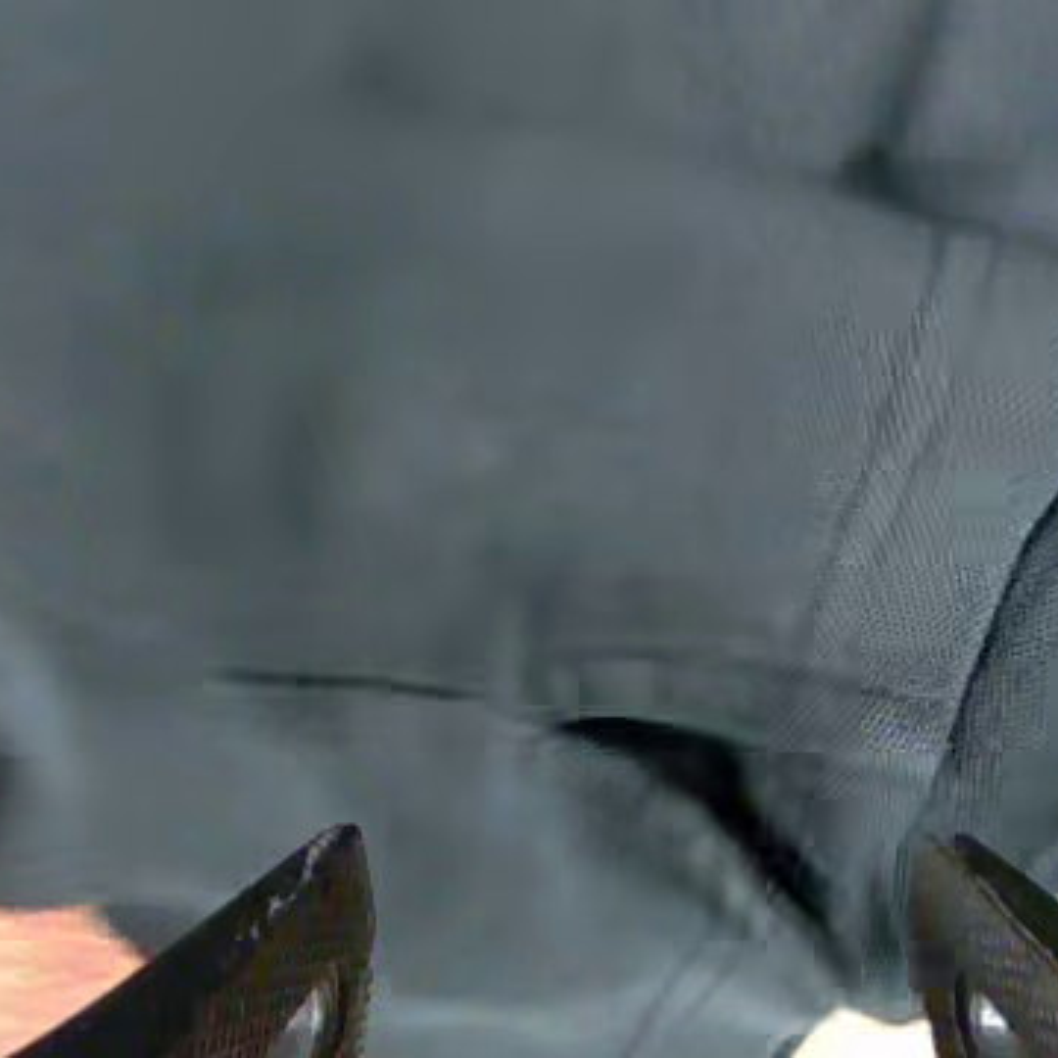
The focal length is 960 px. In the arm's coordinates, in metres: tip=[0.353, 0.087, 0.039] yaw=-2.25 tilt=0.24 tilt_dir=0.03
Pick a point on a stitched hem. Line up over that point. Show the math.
Stitched hem: pixel (891, 468)
Going straight down, the gripper lands at: (716, 683)
Offset right in the picture ≈ 0.023 m
Offset up in the picture ≈ 0.032 m
Picture right, in the arm's axes = (cos(yaw), sin(yaw)) = (cos(-2.25), sin(-2.25)) = (-0.628, -0.778)
Picture up, in the arm's axes = (-sin(yaw), cos(yaw)) = (0.778, -0.628)
Move = offset right × picture right + offset up × picture up = 0.023 × (-0.628, -0.778) + 0.032 × (0.778, -0.628) = (0.010, -0.038) m
New position = tip + move = (0.353, 0.087) + (0.010, -0.038) = (0.363, 0.049) m
Distance to move = √(0.010² + (-0.038)²) = 0.039 m
Lined up before moving (within 0.02 m)? 0.039 ≥ 0.02, so no
